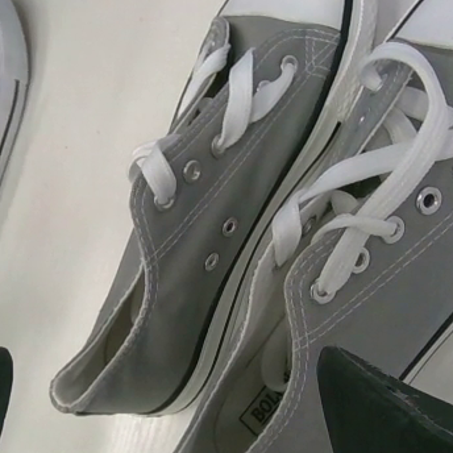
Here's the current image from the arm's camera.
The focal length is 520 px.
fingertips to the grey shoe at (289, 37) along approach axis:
13.9 centimeters
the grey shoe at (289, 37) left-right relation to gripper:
right
